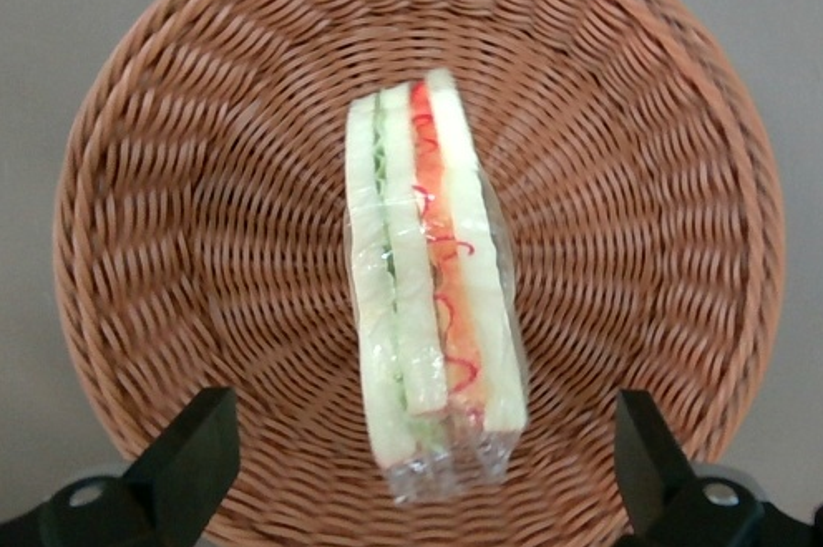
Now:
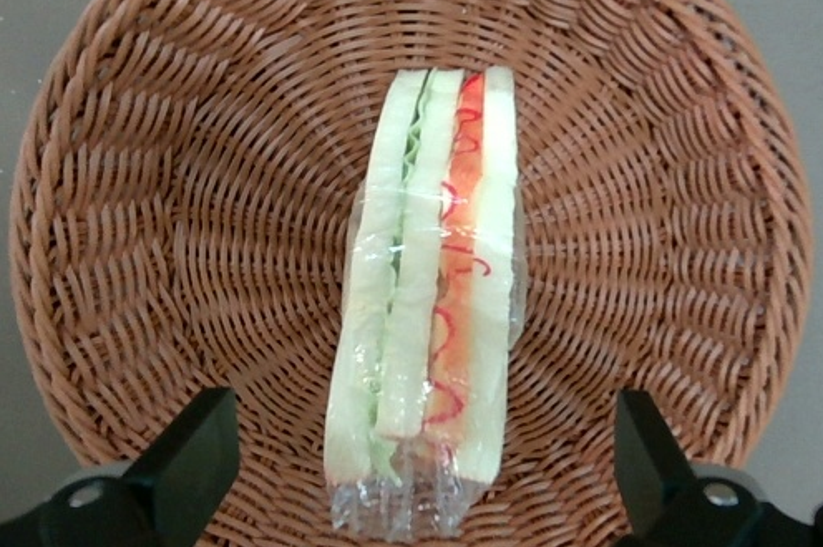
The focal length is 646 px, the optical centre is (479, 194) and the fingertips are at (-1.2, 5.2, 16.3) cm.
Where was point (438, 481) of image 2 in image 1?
[472, 440]
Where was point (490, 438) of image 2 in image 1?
[509, 391]
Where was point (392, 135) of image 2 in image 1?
[359, 158]
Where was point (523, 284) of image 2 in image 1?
[506, 256]
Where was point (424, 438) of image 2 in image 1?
[451, 406]
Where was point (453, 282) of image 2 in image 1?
[444, 269]
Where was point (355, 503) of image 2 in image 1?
[410, 477]
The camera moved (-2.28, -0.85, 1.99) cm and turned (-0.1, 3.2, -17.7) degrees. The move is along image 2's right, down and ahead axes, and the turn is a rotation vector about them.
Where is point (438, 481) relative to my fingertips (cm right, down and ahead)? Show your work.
Match in image 1: (472, 440)
Lens distortion: small
Corrected for the turn = (472, 440) rotated by (0.1, -3.2, 17.7) degrees = (362, 421)
Shift in x = 362 - 438 = -76 px
Pixels from centre = 362 - 479 = -117 px
Depth = (focal length * move right - pixels from centre * move ahead) / shift = (646 * (-2.28) - (-117) * 1.99) / (-76) = (-1472.88 - (-232.83)) / (-76) = -1240.05 / (-76) = 16.3 cm
Right of the camera = (x - centre x) * depth / focal length = (438 - 479) * 16.3 / 646 = -1.0 cm
Down from the camera = (y - centre y) * depth / focal length = (481 - 194) * 16.3 / 646 = 7.2 cm
From the fingertips = (right, down, depth) - fingertips = (-1.0, 7.2, 16.3) - (-1.2, 5.2, 16.3) = (0.2, 2.0, 0.0) cm
Between the fingers? no
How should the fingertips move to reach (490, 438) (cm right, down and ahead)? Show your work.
Match in image 1: (509, 391)
Lens distortion: small
Corrected for the turn = (509, 391) rotated by (0.1, -3.2, 17.7) degrees = (412, 384)
Shift in x = 412 - 490 = -78 px
Pixels from centre = 412 - 479 = -67 px
Depth = (focal length * move right - pixels from centre * move ahead) / shift = (646 * (-2.28) - (-67) * 1.99) / (-78) = (-1472.88 - (-133.33)) / (-78) = -1339.55 / (-78) = 17.2 cm
Right of the camera = (x - centre x) * depth / focal length = (490 - 479) * 17.2 / 646 = 0.3 cm
Down from the camera = (y - centre y) * depth / focal length = (438 - 194) * 17.2 / 646 = 6.5 cm
From the fingertips = (right, down, depth) - fingertips = (0.3, 6.5, 17.2) - (-1.2, 5.2, 16.3) = (1.5, 1.3, 0.9) cm
Between the fingers? maybe
